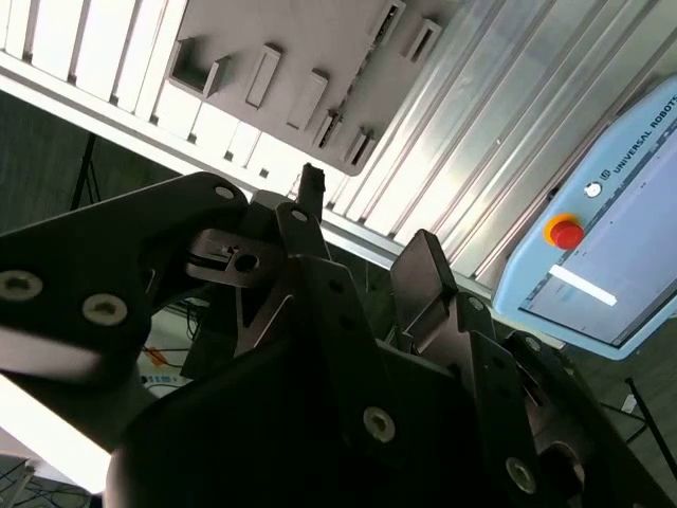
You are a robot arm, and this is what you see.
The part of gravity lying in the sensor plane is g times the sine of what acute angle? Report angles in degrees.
Approximately 31 deg
